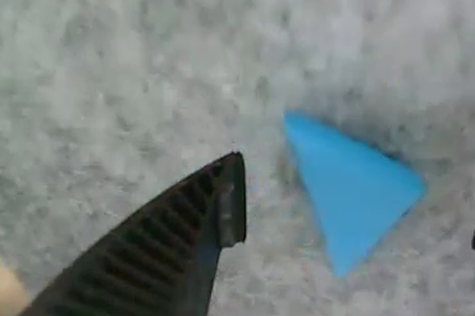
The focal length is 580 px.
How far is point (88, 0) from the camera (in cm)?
11.8
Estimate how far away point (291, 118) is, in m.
0.12
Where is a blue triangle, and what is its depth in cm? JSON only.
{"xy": [361, 191], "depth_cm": 12.0}
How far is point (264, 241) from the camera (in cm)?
14.6
